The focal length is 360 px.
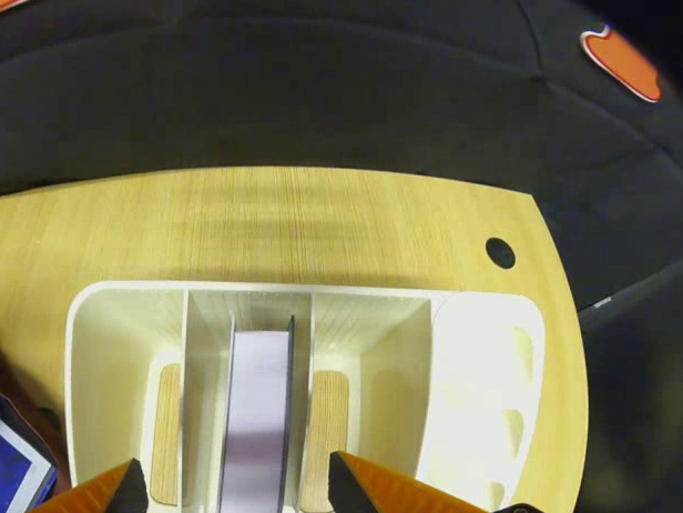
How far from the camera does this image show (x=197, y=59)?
0.245m

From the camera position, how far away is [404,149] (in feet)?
1.416

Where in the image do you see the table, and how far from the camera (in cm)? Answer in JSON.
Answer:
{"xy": [242, 220], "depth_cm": 44.9}

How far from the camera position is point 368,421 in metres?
0.325

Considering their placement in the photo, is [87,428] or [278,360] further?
[87,428]

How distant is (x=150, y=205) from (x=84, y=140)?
14.5cm

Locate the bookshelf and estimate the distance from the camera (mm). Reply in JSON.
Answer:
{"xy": [108, 354], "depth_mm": 241}

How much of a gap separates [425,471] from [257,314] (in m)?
0.170

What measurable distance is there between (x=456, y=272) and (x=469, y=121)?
0.739 feet

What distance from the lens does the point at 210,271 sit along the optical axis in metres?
0.405

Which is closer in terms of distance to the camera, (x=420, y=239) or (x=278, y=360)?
(x=278, y=360)

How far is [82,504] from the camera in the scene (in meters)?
0.064

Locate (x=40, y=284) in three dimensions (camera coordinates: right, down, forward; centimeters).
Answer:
(-39.0, 2.6, 34.9)

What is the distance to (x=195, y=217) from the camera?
0.440 metres

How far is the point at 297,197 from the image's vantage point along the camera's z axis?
484 millimetres

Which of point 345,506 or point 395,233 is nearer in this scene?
point 345,506

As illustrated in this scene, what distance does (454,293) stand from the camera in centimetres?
23.1

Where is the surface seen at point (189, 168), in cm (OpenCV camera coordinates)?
(-19.7, -14.4, 44.8)

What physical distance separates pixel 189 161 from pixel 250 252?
0.530ft
